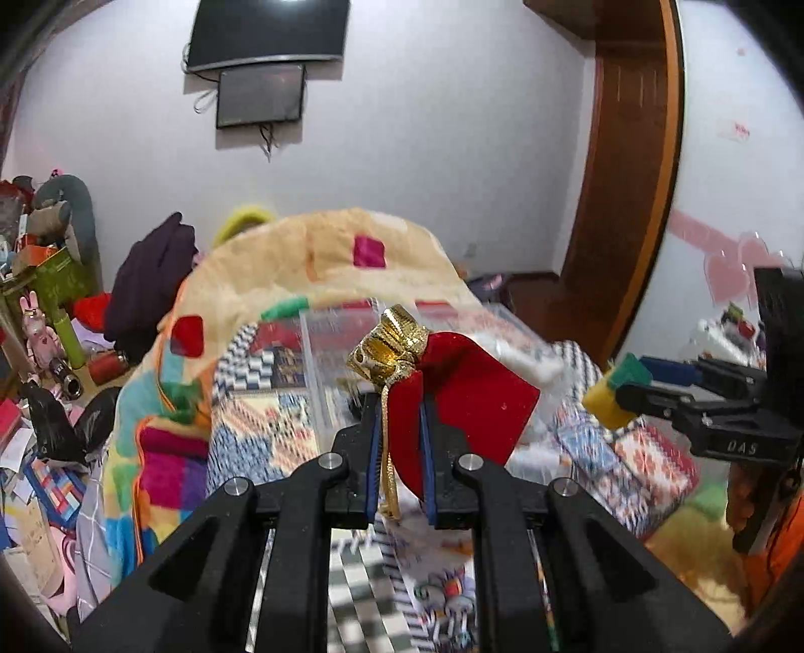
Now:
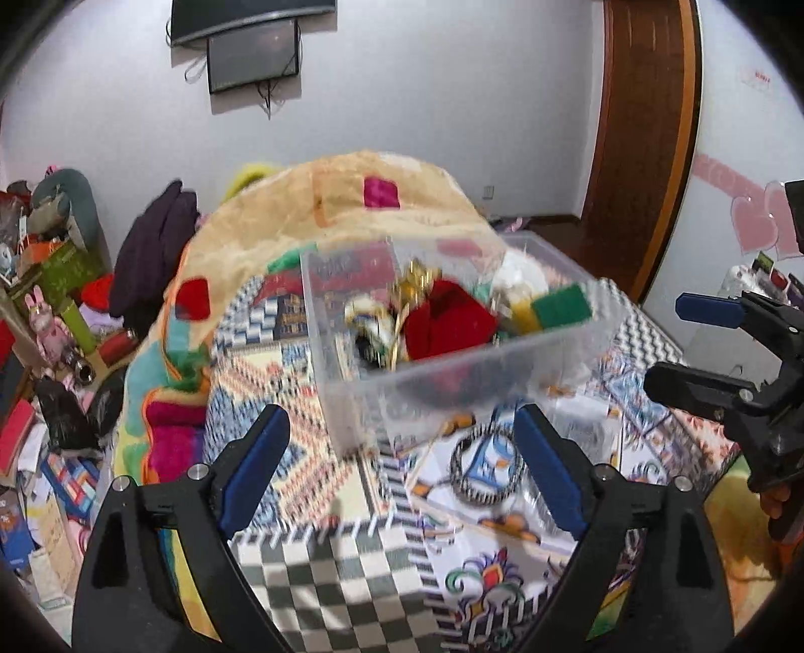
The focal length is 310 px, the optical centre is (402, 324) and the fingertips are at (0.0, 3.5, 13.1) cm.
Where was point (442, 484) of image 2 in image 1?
[412, 514]
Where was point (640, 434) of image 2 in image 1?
[589, 479]
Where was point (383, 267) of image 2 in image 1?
[368, 328]
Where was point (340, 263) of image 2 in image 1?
[330, 322]
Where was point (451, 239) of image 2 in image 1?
[431, 301]
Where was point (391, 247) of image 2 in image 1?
[376, 308]
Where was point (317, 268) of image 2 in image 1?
[310, 326]
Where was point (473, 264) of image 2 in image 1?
[449, 326]
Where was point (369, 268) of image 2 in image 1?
[355, 328]
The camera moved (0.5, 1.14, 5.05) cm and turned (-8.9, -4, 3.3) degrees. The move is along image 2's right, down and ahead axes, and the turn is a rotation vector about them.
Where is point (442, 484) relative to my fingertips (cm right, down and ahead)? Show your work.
Match in image 1: (412, 514)
Lens distortion: too large to triangulate
Estimated depth ≈ 17.8 cm
Right of the camera ≈ 2.5 cm
Down from the camera ≈ 10.2 cm
From the fingertips = (right, down, depth) − fingertips = (2.5, 10.2, 17.8) − (0.0, 3.5, 13.1) = (2.5, 6.7, 4.7) cm
Between the fingers? no
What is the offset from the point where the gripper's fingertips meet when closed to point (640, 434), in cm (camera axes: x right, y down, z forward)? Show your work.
Match in image 1: (589, 479)
Lens distortion: too large to triangulate
Estimated depth ≈ 19.8 cm
Right of the camera ≈ 20.8 cm
Down from the camera ≈ 9.6 cm
From the fingertips = (right, down, depth) − fingertips = (20.8, 9.6, 19.8) − (0.0, 3.5, 13.1) = (20.8, 6.1, 6.7) cm
Between the fingers? no
